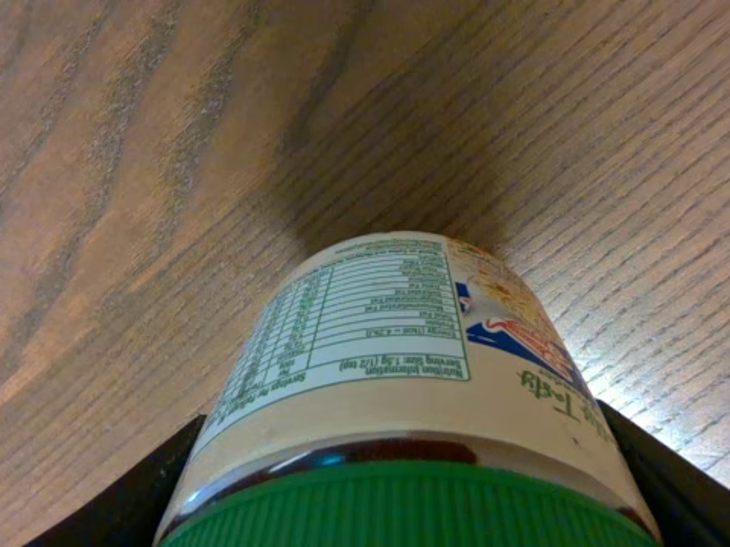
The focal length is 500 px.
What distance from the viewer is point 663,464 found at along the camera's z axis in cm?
6.4

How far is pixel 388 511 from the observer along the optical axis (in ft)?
0.158

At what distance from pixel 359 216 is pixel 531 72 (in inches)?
2.18

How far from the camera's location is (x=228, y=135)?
13.3 centimetres

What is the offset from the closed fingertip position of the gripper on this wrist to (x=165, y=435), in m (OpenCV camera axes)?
(-0.070, 0.019, 0.070)

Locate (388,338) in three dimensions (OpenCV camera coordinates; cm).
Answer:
(0.3, 0.9, 7.0)

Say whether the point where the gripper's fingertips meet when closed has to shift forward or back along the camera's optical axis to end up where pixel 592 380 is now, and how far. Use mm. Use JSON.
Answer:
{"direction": "forward", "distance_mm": 41}

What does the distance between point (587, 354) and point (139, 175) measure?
13.5cm

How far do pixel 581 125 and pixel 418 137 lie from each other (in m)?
0.040

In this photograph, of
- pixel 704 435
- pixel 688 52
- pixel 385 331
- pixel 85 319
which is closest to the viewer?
pixel 385 331

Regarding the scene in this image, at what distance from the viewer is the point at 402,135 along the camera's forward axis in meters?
0.125

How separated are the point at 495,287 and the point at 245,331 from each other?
86 mm

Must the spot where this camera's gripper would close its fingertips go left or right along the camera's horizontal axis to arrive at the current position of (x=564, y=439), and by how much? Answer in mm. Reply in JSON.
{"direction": "right", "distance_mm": 20}

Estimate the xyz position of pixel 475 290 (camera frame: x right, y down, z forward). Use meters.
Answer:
(0.019, 0.003, 0.083)

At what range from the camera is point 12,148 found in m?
0.144

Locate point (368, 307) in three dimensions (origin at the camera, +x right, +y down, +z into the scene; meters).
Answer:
(0.001, 0.005, 0.077)

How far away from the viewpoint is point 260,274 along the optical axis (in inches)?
5.62

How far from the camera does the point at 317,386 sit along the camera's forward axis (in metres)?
0.064

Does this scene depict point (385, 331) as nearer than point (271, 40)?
Yes

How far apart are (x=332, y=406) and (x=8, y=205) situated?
0.140 meters

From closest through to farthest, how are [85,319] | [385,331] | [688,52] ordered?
1. [385,331]
2. [688,52]
3. [85,319]

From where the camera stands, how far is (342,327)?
7.4cm

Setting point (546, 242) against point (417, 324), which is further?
point (546, 242)

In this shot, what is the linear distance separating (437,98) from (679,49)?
56 millimetres

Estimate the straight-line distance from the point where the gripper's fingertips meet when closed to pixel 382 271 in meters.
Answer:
0.036

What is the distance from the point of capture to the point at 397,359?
6.6cm

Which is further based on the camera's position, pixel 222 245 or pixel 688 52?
pixel 222 245
